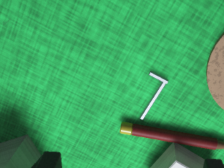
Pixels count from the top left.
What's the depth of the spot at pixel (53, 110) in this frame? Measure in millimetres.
250 mm.
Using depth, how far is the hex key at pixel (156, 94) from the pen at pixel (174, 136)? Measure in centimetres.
4.1 cm.
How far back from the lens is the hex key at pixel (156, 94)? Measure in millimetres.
227 mm.
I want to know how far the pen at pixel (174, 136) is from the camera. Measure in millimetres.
234 mm.
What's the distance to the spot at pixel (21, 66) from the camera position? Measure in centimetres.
23.7 cm.
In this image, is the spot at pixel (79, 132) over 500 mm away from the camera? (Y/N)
N.
